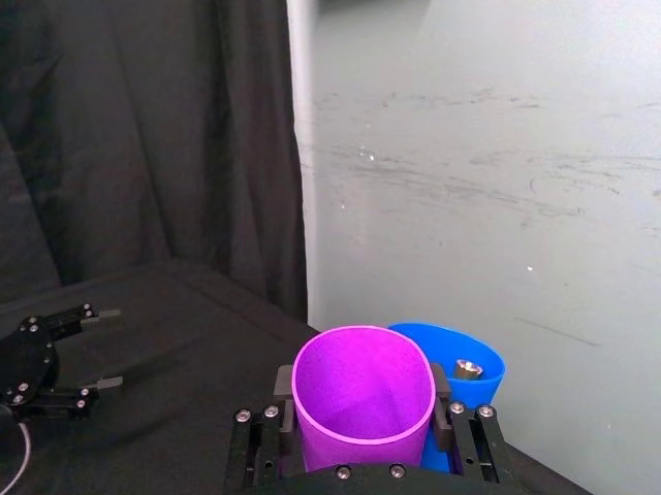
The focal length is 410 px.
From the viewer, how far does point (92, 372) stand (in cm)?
49.2

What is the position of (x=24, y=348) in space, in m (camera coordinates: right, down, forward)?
(-0.251, 0.082, 0.331)

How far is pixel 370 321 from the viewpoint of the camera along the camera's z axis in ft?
3.061

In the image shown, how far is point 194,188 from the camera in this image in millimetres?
828

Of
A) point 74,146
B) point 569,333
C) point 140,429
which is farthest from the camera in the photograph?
point 74,146

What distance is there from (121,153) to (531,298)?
740mm

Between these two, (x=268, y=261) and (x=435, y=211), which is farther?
(x=268, y=261)

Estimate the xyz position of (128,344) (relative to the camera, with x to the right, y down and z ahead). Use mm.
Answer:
(-272, 131, 547)

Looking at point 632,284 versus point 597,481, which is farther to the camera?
point 597,481

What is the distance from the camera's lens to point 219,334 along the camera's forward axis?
56.4cm

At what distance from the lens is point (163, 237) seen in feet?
2.717

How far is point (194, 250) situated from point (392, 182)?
1.448ft

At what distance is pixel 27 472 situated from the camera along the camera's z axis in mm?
362

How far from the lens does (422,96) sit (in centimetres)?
66.9

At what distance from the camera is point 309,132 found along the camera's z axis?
0.896 meters

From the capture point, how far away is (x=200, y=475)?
352 mm

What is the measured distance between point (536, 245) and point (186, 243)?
26.07 inches

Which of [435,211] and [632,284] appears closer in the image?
[632,284]

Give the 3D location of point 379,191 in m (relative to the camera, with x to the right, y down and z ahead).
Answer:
(0.098, -0.112, 0.800)

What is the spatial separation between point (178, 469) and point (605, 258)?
56.1 centimetres

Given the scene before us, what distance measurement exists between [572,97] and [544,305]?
298 mm

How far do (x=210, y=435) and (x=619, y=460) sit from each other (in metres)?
0.594

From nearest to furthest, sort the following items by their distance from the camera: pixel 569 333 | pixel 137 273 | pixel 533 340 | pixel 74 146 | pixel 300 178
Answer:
pixel 569 333
pixel 533 340
pixel 74 146
pixel 137 273
pixel 300 178
